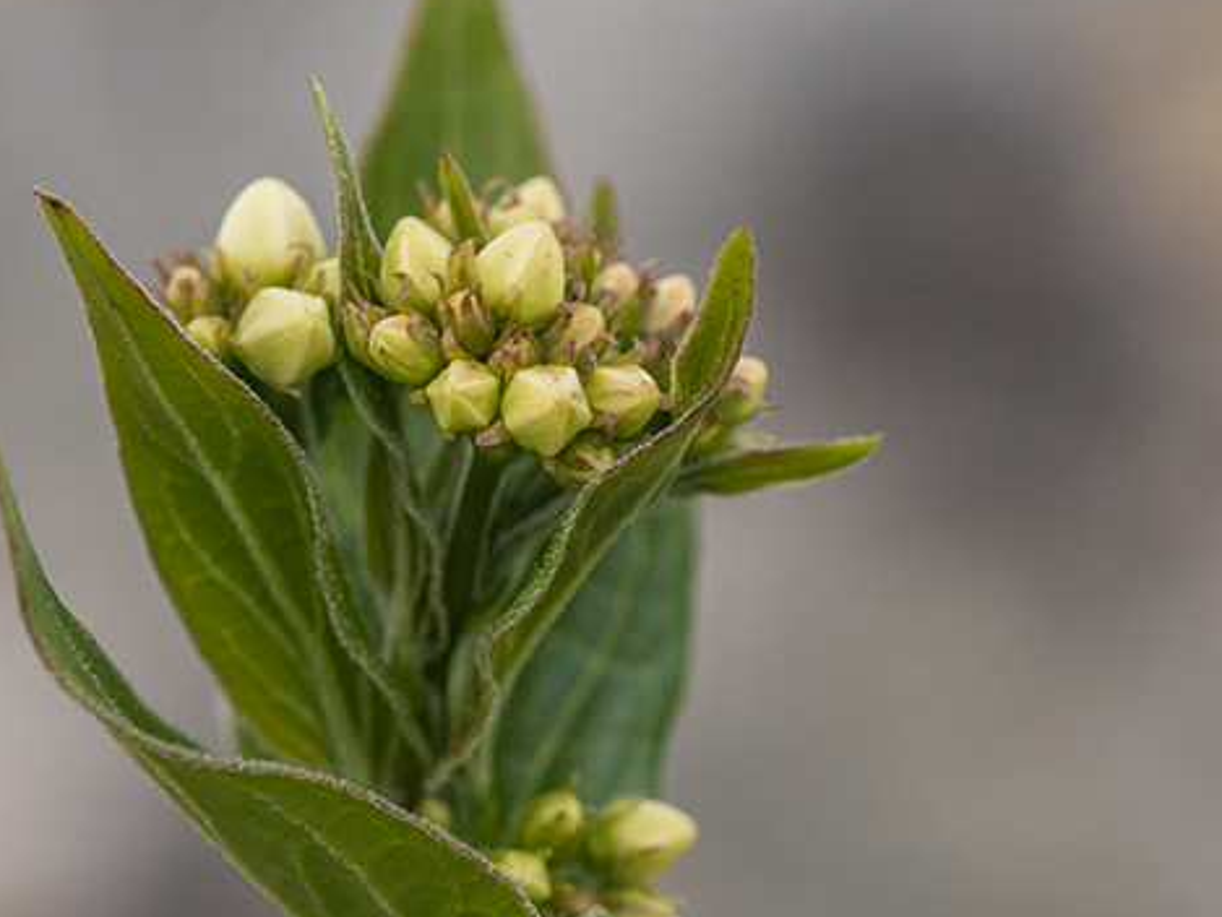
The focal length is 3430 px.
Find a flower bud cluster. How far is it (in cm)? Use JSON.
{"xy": [522, 326], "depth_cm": 14.8}
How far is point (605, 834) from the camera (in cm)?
16.0
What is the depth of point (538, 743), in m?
0.17
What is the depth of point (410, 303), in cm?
14.9
